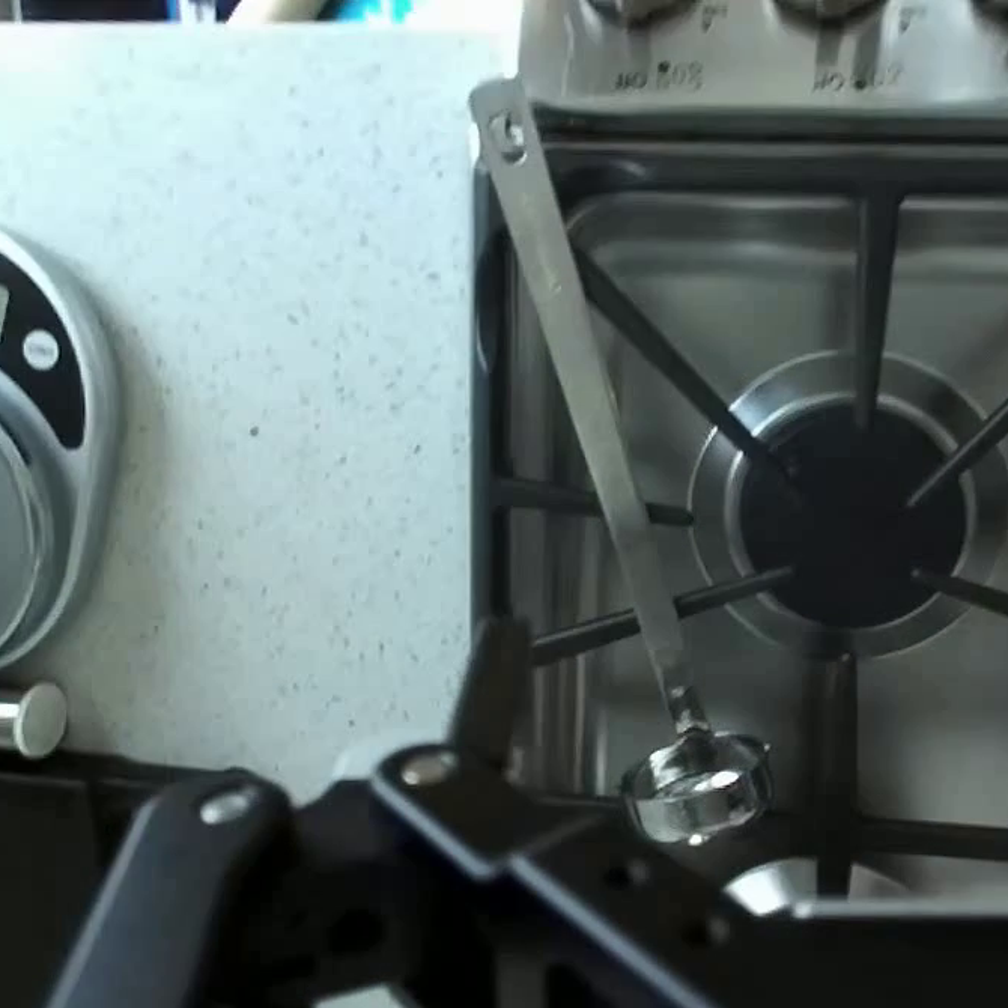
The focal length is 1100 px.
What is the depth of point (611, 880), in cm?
9.0
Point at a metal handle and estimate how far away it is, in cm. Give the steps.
Pixel: (498, 103)
Endpoints: (491, 82), (680, 731)
Size in the image = √((680 − 491)² + (731 − 82)²) = 676 px
Real size ≈ 24.7 cm
Depth = focal length × real size / size in the image = 1100 × 24.7 / 676 = 40.2 cm
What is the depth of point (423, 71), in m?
0.441
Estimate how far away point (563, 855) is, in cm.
9.4
